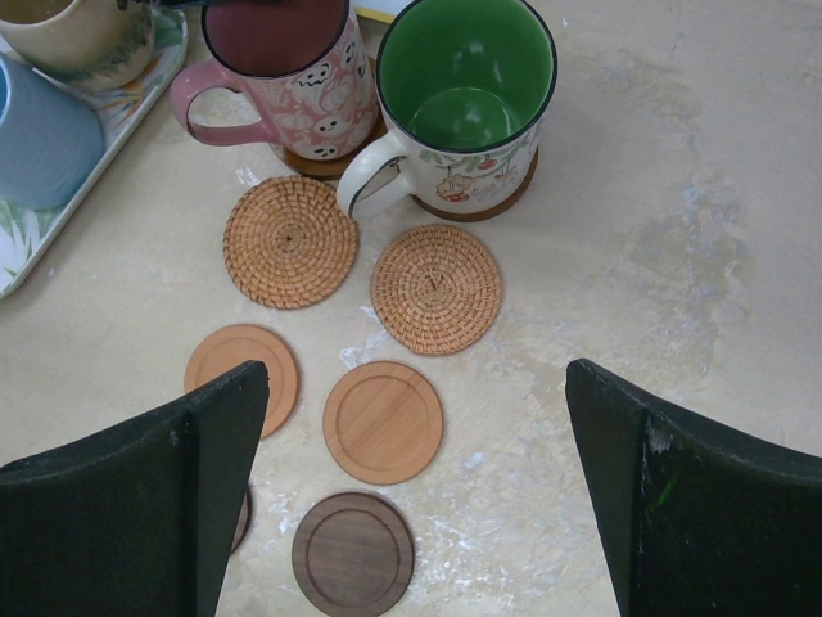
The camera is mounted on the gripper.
How far are you from the tray at (27, 230)? Measure from the fingertips. Reply in plain English. The straight-line distance between the gripper tips and the tray at (27, 230) is 42.5 centimetres.
Is the brown coaster at (289, 243) further left than the gripper is? (yes/no) yes
Out of the green mug and the tan cup at (86, 44), which is closer to the end effector? Reply in plain English. Weighing the green mug against the tan cup at (86, 44), the one closer to the hand is the green mug.
What is the Euclidean distance from the gripper fingertips to the blue cup at (53, 142)? Reply in plain English. The distance separating the blue cup at (53, 142) from the fingertips is 37.4 centimetres.
